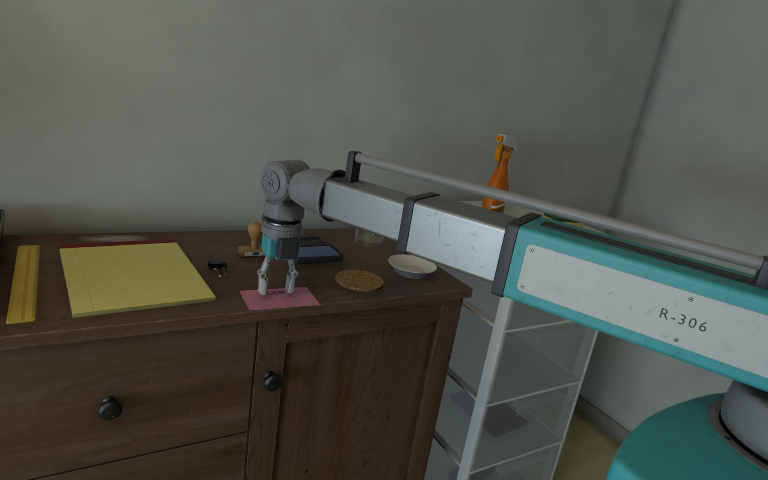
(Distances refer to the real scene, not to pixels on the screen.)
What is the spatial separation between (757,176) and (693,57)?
1.490ft

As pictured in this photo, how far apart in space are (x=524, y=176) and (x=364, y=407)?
0.955 m

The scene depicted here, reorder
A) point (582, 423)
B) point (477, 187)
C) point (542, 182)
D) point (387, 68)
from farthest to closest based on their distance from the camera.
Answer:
1. point (582, 423)
2. point (542, 182)
3. point (387, 68)
4. point (477, 187)

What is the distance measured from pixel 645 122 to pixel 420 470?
1446 millimetres

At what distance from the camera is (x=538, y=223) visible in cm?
64.3

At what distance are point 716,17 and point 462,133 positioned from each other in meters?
0.944

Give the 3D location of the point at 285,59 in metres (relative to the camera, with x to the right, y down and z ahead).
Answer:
(-0.225, -0.413, 1.182)

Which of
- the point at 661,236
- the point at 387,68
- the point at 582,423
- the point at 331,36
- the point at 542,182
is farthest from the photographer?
the point at 582,423

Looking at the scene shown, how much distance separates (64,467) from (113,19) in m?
0.803

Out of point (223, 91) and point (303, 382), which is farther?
point (223, 91)

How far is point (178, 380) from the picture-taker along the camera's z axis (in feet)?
2.817

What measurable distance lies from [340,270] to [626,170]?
4.431 feet

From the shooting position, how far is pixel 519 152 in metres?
1.642

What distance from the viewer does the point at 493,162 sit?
5.256 ft

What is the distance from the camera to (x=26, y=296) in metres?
0.798

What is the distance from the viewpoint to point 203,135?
1149 millimetres

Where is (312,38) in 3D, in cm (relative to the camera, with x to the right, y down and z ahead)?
(-16.6, -46.6, 119.6)

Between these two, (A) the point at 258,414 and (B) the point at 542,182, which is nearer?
(A) the point at 258,414

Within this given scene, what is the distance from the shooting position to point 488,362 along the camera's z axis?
1.314 metres

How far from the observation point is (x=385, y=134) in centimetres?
137.8

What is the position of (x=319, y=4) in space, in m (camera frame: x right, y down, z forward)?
(-0.147, -0.537, 1.178)

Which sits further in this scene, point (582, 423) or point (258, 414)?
point (582, 423)

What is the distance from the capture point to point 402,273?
43.61 inches
